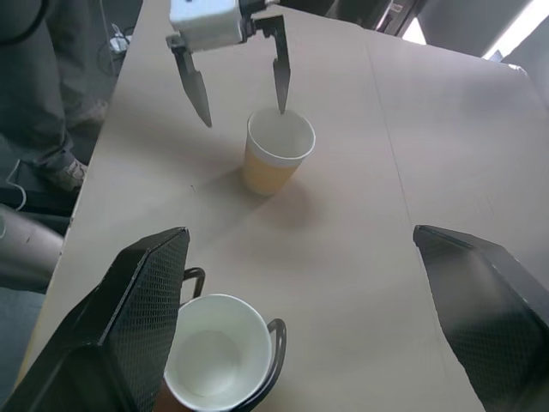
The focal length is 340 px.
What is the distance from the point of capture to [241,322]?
0.26m

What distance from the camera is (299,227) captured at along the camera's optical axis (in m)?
0.39

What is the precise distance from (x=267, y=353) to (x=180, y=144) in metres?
0.27

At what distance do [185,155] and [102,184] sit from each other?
9.5 centimetres

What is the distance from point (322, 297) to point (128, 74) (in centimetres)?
36.5

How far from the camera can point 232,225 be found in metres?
0.37

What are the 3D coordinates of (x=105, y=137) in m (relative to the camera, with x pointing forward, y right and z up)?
(0.382, -0.186, 0.077)

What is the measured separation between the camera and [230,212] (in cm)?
37.4

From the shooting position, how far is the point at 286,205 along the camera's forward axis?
15.64 inches

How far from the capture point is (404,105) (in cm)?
55.6

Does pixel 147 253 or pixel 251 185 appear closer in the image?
pixel 147 253

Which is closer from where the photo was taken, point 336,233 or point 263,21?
point 263,21

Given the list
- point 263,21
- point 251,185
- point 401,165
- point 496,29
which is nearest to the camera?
point 263,21

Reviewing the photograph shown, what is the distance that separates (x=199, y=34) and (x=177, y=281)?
0.20m

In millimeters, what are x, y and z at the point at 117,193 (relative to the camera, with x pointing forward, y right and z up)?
(352, -159, 12)

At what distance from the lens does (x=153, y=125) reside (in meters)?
0.41

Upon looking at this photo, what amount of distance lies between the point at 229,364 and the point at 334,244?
0.17 m

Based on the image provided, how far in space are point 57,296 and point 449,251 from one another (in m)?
0.32

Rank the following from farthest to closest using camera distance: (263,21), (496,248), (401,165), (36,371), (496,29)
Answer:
(496,29) → (401,165) → (263,21) → (496,248) → (36,371)

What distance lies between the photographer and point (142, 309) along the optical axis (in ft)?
0.23

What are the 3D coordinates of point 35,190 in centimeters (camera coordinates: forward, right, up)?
(104.9, -73.2, 4.8)

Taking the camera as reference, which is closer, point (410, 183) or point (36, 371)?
point (36, 371)

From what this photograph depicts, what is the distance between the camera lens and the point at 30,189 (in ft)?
3.43
